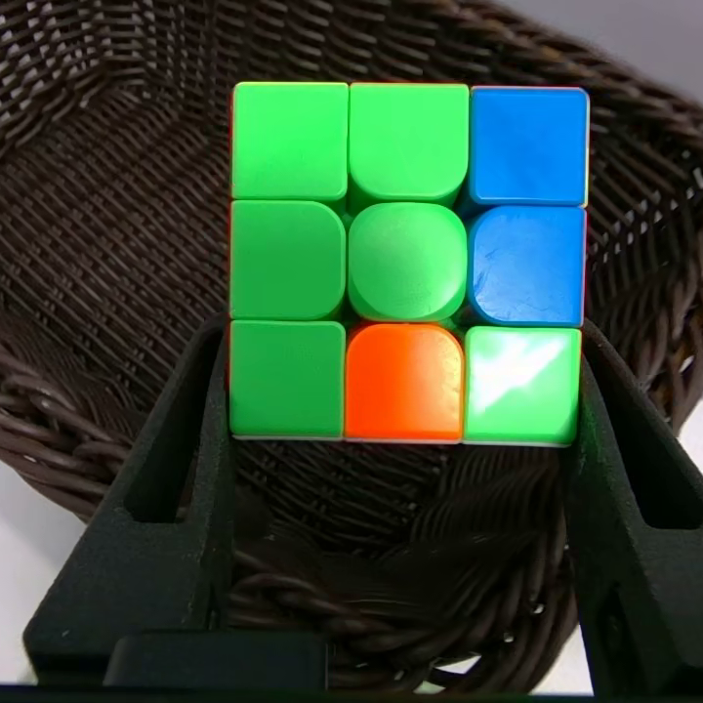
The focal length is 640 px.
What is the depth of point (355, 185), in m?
0.11
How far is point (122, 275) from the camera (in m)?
0.26
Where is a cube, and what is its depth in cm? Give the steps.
Pixel: (407, 262)
Endpoints: (348, 262), (468, 262)
Span in the image = 468 − 348 = 120 px
Real span ≈ 2.1 cm
Distance from the camera = focal length × real span ÷ span in the image = 640 × 2.1 ÷ 120 = 11.2 cm
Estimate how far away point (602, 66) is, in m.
0.20
